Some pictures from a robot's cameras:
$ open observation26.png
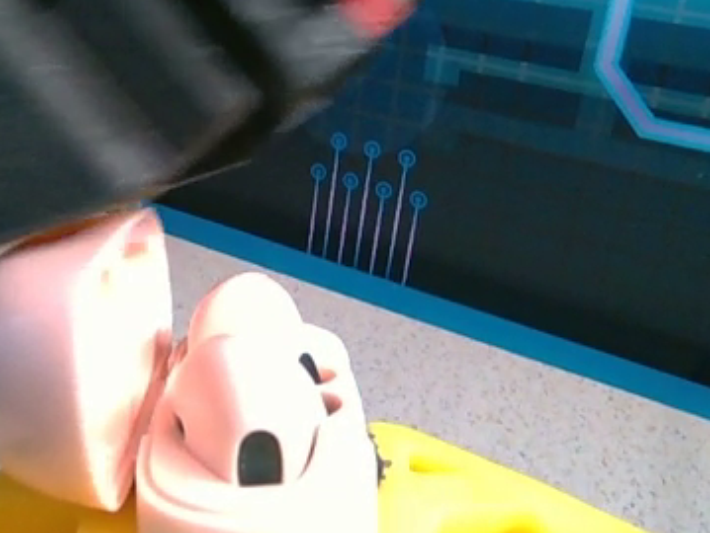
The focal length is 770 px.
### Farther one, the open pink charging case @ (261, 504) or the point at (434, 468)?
The point at (434, 468).

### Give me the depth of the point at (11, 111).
~6.2 centimeters.

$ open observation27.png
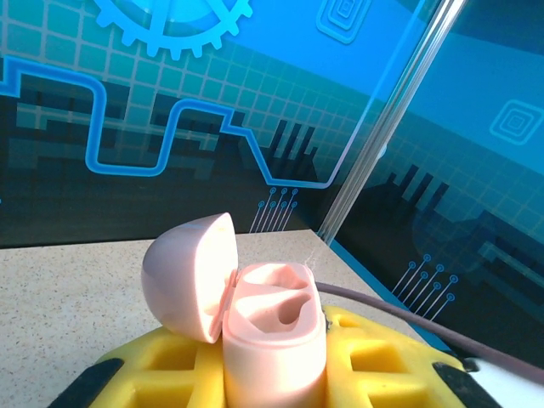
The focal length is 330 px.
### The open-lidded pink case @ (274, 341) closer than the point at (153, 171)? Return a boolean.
True

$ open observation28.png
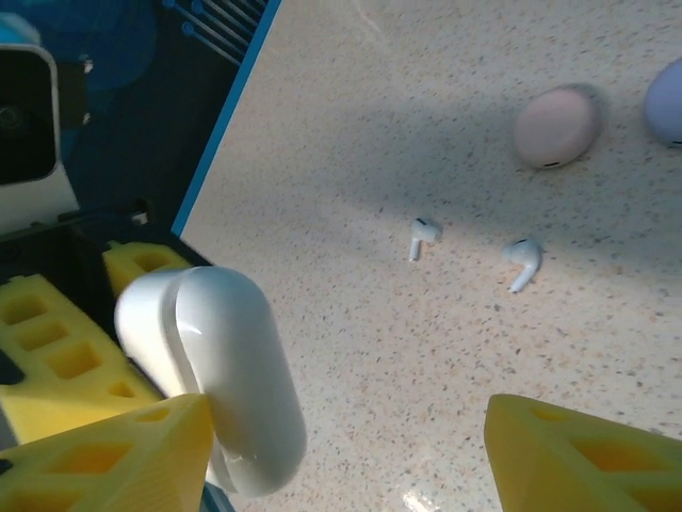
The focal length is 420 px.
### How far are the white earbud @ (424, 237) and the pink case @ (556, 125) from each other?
~10.9 centimeters.

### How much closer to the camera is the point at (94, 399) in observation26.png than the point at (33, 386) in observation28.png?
3.1 centimeters.

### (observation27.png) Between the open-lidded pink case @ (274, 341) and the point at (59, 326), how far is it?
~50.2 centimeters.

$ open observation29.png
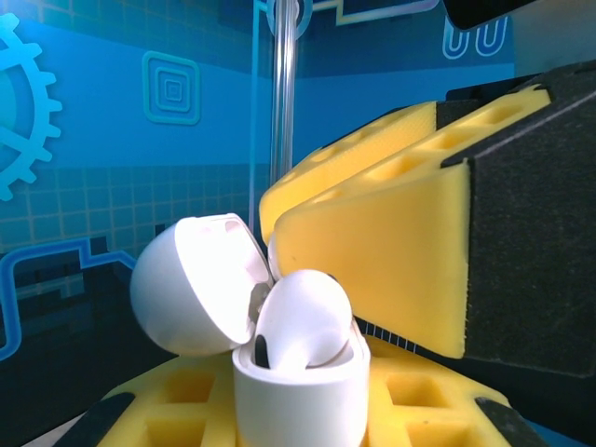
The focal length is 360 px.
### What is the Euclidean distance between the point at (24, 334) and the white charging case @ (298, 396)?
~62.6 centimeters.

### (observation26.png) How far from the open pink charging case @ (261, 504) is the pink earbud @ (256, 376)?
~1.0 centimeters.

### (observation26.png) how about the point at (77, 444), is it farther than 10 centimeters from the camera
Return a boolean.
False

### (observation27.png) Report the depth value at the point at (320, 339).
~6.1 centimeters.

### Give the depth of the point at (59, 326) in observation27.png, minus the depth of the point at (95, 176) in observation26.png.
37.9 centimeters.

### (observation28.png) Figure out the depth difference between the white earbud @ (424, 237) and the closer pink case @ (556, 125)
~5.7 centimeters.

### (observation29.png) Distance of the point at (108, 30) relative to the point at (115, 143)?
~16.8 centimeters.

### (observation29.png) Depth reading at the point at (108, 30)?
~54.1 centimeters.

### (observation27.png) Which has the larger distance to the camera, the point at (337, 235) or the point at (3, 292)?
The point at (337, 235).

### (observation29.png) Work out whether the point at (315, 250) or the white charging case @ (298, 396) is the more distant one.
The point at (315, 250).

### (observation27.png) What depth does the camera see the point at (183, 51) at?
~51.2 centimeters.

